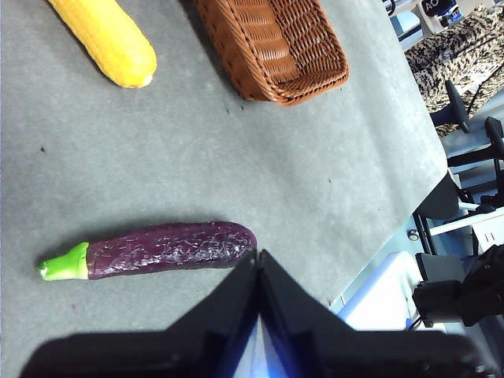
### Need the vertical delta between the gripper's pointing axis and the corn in tool coordinates. (Unit: cm)
up 8.2

### Does the eggplant lie closer than 7 cm to the tips of the claw?
No.

### How far off is the corn from whoever took this picture? (Unit: cm)
27.6

### I'm aiming for the corn: left or right from here?
left

